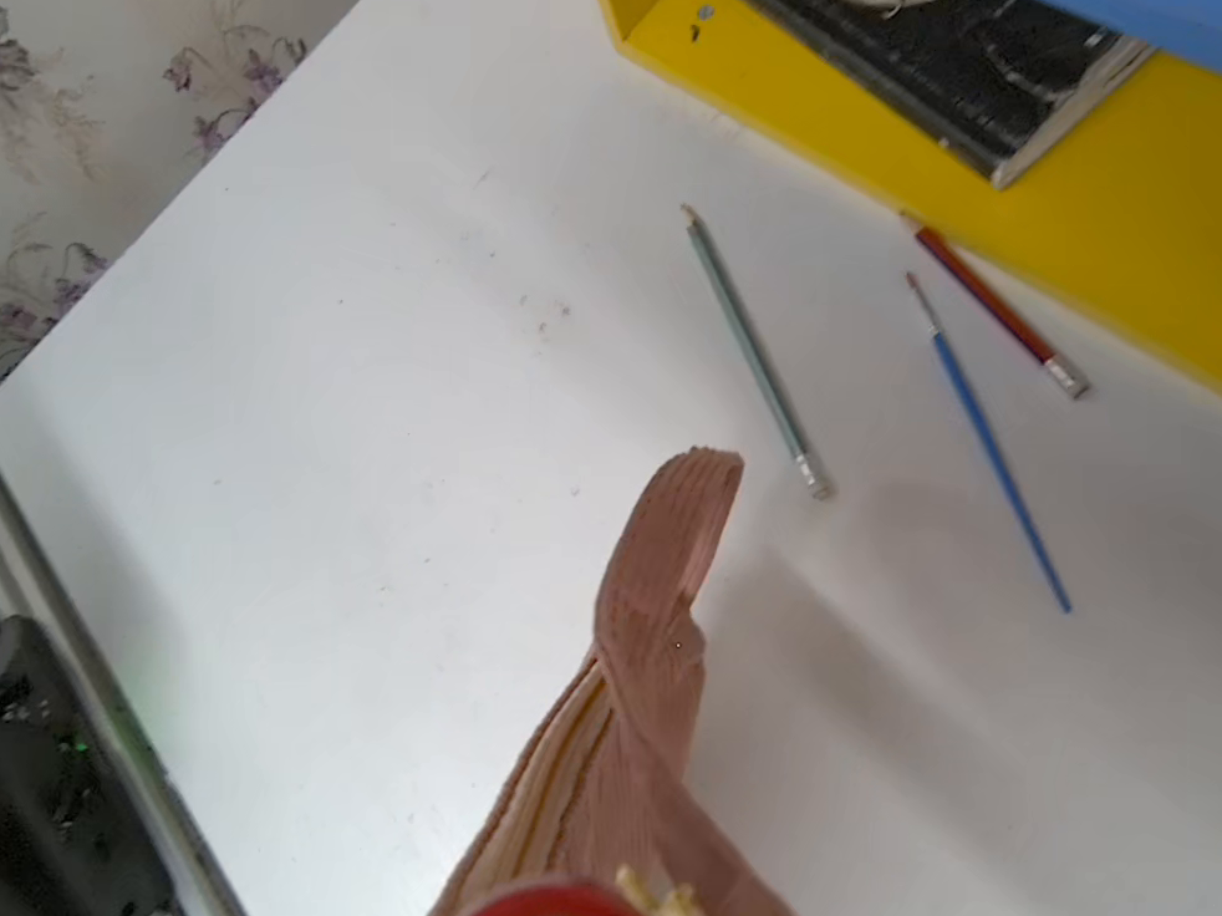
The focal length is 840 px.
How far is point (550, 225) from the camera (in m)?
0.460
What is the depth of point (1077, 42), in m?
0.363
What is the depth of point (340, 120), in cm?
53.5
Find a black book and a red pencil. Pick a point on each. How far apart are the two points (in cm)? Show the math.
Black book: at (973, 57), depth ~ 37.9 cm
Red pencil: at (941, 249), depth ~ 38.3 cm
Gap in the image plane ~ 8.0 cm
Depth gap = 38.3 - 37.9 = 0.4 cm
Distance = sqrt(gap in the image plane**2 + depth gap**2) = sqrt(8.0**2 + 0.4**2) = 8.0 cm
